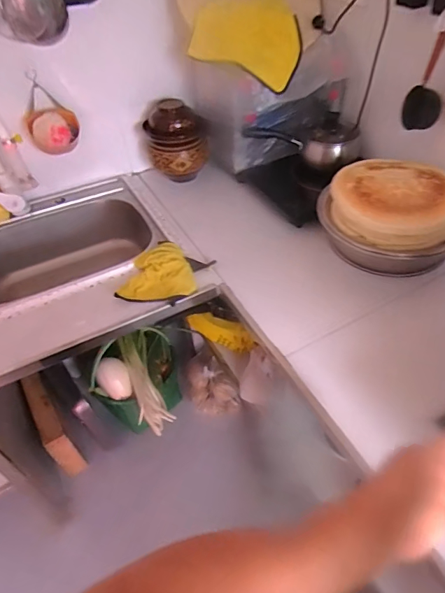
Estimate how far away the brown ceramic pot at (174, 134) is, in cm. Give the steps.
Opposite edges: (175, 98), (175, 182)
True size ≈ 24.5 cm
Size in pixels = 182 - 98 = 84 px
Focal length ≈ 420 px
Distance from the camera = focal length × true size / size in pixels = 420 × 24.5 / 84 = 122.5 cm
